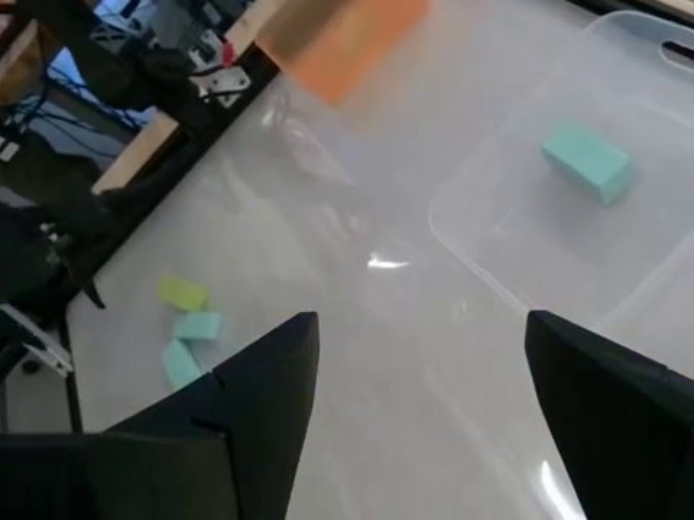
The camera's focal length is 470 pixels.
Jaw opening for the block seen at 596,165?
3.3 centimeters

Looking at this picture, how long is the block seen at 596,165?
6.7 centimeters

